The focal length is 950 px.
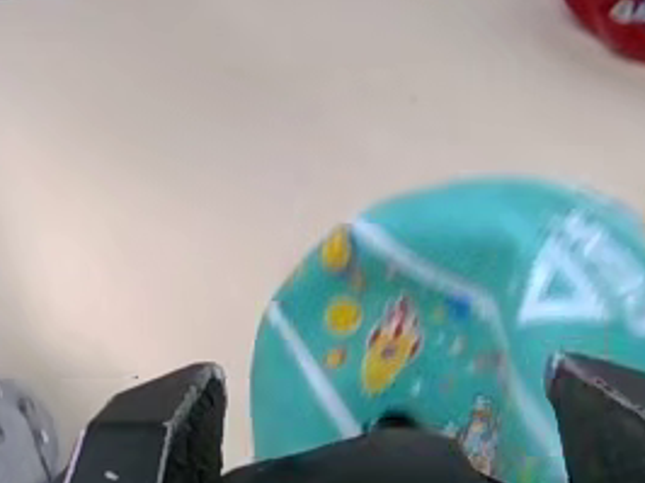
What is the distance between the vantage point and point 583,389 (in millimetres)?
88

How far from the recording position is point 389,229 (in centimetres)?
29.8

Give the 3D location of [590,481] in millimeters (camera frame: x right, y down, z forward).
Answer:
(26, 23, 88)

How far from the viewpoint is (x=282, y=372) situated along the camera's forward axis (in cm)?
31.1

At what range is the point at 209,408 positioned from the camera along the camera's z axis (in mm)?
91

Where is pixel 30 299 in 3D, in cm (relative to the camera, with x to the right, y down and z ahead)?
(-15.0, 3.0, 47.3)

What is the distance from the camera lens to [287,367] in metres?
0.310

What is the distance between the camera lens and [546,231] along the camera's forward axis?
26.9 centimetres

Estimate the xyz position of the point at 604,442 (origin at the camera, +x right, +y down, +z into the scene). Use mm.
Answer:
(25, 18, 84)

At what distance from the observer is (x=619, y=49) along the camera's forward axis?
736mm

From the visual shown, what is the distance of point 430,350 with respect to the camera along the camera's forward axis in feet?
0.932

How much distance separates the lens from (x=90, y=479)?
0.236 feet
